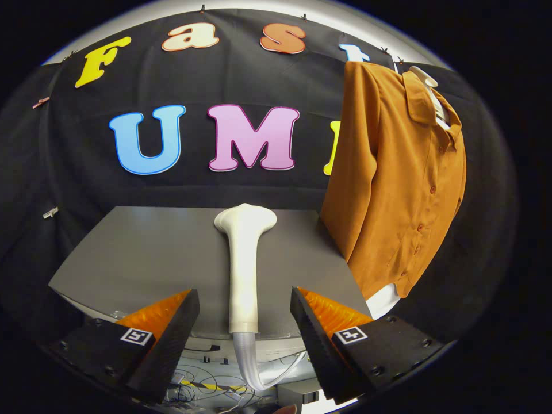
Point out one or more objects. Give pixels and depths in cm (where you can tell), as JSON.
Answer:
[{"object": "orange-brown buttoned shirt", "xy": [398, 178], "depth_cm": 26.9}, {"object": "white garment steamer", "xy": [243, 259], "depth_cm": 25.5}, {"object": "grey table", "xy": [138, 253], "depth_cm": 25.3}, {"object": "grey box", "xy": [297, 394]}]

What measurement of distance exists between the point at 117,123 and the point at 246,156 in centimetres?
56.2

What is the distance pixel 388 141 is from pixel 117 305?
0.492 m

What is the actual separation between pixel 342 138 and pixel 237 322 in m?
0.334

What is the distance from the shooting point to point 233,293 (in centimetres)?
20.8

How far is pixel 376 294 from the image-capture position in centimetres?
40.3

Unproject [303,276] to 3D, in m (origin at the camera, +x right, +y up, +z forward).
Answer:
(0.046, -0.123, 0.276)

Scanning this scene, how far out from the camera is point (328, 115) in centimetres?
72.5

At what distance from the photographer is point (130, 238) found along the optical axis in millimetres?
275

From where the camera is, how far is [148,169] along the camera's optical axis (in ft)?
1.985

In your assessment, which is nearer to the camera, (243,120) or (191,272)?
(191,272)

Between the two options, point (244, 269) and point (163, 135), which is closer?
point (244, 269)

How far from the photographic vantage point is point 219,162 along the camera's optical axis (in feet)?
2.320

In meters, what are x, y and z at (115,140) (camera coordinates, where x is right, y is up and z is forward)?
(-0.599, 0.315, 0.484)

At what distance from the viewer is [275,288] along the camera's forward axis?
0.249 metres

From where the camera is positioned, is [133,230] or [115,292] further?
[133,230]

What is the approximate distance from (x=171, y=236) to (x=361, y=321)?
336 millimetres

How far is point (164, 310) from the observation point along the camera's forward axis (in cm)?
8.9
